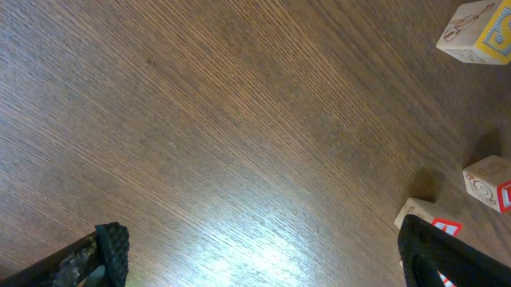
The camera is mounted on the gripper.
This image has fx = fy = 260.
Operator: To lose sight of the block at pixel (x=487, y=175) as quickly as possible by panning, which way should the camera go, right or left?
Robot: Left.
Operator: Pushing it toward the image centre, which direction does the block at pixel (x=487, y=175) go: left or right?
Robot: Left.
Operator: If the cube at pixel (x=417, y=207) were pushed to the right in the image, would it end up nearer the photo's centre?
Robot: No.
